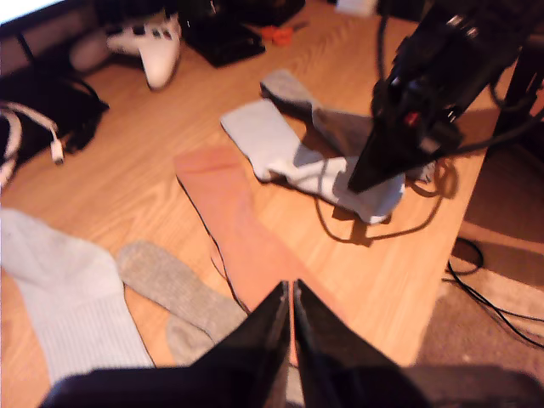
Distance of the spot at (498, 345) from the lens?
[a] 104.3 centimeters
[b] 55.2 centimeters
a

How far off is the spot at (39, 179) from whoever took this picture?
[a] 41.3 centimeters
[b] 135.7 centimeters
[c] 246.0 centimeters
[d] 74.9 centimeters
a

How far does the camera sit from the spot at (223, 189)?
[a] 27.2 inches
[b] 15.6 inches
b

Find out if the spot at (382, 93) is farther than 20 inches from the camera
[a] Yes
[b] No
b

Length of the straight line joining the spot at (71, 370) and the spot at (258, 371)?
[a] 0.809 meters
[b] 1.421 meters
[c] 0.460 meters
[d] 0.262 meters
d

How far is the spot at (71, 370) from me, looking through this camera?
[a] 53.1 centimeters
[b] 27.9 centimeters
b

